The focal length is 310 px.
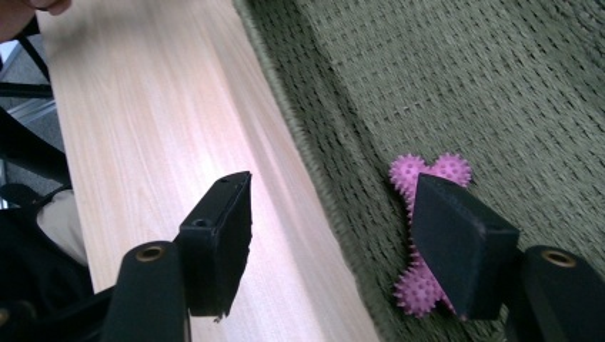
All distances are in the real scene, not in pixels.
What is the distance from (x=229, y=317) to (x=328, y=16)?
0.301m

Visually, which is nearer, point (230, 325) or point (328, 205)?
point (328, 205)

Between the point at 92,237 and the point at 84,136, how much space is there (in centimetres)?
11.5

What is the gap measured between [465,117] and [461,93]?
0.023 metres

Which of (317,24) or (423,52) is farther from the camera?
(317,24)

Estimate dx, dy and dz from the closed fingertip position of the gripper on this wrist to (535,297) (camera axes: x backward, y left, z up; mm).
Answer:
(56, -34, -17)

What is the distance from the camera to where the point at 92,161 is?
0.327m

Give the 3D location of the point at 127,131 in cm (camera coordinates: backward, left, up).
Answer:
(-33.0, 18.6, 4.2)

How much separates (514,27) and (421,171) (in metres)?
0.172

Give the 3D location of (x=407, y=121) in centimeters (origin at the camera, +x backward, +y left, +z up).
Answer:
(-27.2, -9.2, 4.3)

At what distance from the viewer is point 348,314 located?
9.53 inches

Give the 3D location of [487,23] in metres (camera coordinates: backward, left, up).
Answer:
(-0.284, -0.171, 0.136)

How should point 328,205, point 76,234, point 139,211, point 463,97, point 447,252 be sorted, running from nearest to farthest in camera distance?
1. point 447,252
2. point 328,205
3. point 463,97
4. point 139,211
5. point 76,234

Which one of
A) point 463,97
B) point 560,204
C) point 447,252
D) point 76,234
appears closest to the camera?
point 447,252

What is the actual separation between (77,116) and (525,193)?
44.8 centimetres

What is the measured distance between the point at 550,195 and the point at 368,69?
18.1cm

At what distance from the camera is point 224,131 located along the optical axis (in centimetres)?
30.7

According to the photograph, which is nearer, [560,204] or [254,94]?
[560,204]

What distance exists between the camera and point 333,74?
29.7cm

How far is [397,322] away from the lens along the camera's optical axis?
8.98 inches

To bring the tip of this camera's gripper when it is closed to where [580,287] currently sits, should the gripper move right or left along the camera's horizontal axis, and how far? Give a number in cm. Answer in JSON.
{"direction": "right", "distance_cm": 4.2}

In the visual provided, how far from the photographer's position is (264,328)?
25.0 cm

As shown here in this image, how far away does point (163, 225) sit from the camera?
292 millimetres

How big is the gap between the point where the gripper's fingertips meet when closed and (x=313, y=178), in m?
0.041

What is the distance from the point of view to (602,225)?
0.225 meters

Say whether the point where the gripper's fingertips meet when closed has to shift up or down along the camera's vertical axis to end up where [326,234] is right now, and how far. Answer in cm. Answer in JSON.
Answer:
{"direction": "down", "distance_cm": 4.7}

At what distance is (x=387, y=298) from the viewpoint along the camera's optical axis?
0.235m
